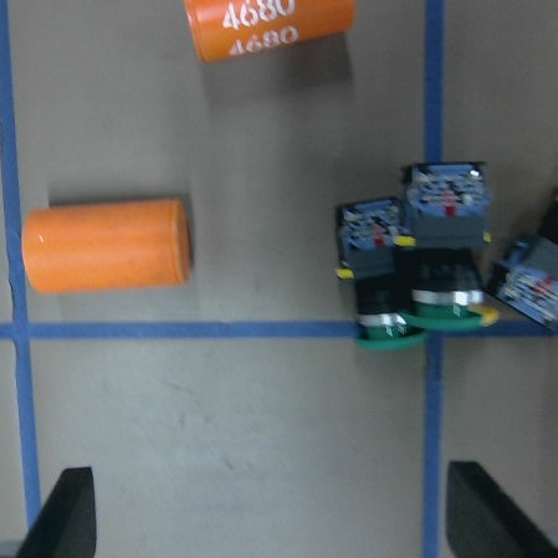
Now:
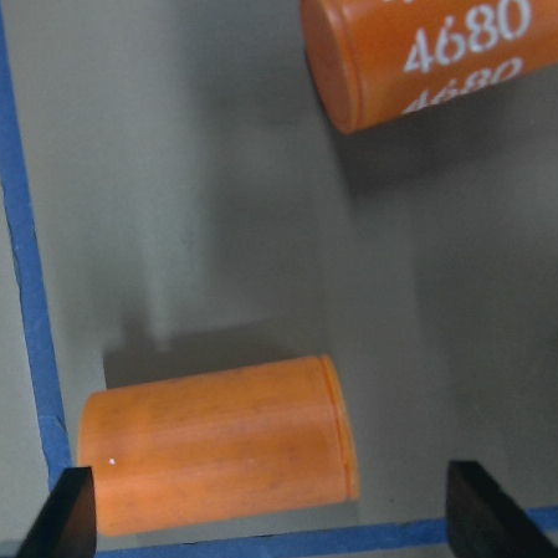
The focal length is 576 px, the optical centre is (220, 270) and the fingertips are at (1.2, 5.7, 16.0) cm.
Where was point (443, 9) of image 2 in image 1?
out of view
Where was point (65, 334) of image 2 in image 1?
[26, 179]
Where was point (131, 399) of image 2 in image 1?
[57, 212]
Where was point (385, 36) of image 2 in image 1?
[212, 6]
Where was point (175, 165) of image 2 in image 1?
[104, 76]
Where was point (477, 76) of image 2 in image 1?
[270, 35]
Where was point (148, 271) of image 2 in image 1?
[81, 141]
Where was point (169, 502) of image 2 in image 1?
[72, 271]
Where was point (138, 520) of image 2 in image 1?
[54, 280]
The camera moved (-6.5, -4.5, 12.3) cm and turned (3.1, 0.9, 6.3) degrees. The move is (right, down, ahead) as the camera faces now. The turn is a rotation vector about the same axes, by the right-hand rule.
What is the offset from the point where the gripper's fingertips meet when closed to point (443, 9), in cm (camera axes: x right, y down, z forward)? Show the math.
Same point in image 1: out of view, so can't triangulate
Depth by eye ≈ 15.1 cm
Right of the camera = (x - centre x) * depth / focal length = (443 - 220) * 15.1 / 576 = 5.8 cm
Down from the camera = (y - centre y) * depth / focal length = (9 - 270) * 15.1 / 576 = -6.8 cm
Offset = (right, down, depth) - fingertips = (5.8, -6.8, 15.1) - (1.2, 5.7, 16.0) = (4.6, -12.5, -0.9) cm
Would the fingertips close on that exact spot? no
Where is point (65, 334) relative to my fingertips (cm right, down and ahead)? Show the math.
Same point in image 1: (26, 179)
Lens distortion: small
Without the rotation = (26, 179) rotated by (-3.1, -0.9, -6.3) degrees = (10, 232)
Disparity in y = 232 - 334 = -102 px
Pixels from centre = 232 - 270 = -38 px
Depth = (focal length * move down - pixels from centre * move ahead) / disparity = (576 * (-4.5) - (-38) * 12.3) / (-102) = (-2592 - (-467.4)) / (-102) = -2124.6 / (-102) = 20.8 cm
Right of the camera = (x - centre x) * depth / focal length = (65 - 220) * 20.8 / 576 = -5.6 cm
Down from the camera = (y - centre y) * depth / focal length = (334 - 270) * 20.8 / 576 = 2.3 cm
Offset = (right, down, depth) - fingertips = (-5.6, 2.3, 20.8) - (1.2, 5.7, 16.0) = (-6.8, -3.4, 4.8) cm
Would the fingertips close on that exact spot? no
